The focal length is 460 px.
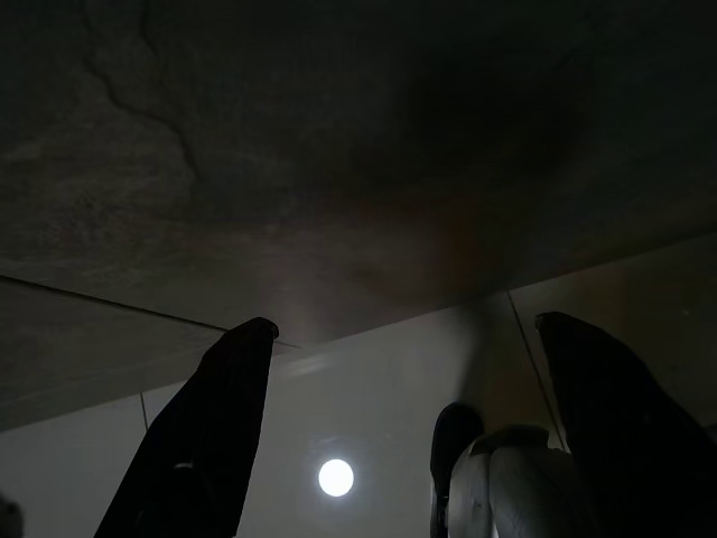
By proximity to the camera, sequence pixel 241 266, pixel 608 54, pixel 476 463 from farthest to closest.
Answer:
pixel 476 463, pixel 241 266, pixel 608 54

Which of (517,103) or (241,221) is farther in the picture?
(241,221)

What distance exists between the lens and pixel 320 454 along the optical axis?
2.069 ft

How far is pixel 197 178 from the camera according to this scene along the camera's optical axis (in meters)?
0.11

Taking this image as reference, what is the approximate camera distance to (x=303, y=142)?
0.10 m

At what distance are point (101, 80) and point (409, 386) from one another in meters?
0.61

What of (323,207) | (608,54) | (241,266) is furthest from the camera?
(241,266)

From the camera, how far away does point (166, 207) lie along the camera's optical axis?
0.12m

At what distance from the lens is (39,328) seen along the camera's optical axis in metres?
0.18

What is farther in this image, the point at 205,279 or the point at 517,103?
the point at 205,279

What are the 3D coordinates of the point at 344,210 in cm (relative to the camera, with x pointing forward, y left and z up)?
(13.4, 0.6, 1.6)

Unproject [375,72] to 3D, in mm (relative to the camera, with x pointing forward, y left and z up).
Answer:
(87, -2, 36)

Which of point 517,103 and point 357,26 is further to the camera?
point 517,103

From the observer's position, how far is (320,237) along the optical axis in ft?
0.51

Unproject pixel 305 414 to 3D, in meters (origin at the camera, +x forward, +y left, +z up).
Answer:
(0.641, 0.086, -0.210)

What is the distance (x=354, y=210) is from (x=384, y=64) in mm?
57

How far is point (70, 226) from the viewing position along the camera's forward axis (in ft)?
0.39

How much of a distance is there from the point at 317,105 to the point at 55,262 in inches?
3.59

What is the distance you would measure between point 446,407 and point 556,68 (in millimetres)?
596

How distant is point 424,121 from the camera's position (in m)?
0.10

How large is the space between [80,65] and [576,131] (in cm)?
11.2

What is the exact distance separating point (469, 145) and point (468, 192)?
0.120ft

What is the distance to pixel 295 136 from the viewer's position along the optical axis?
101 millimetres
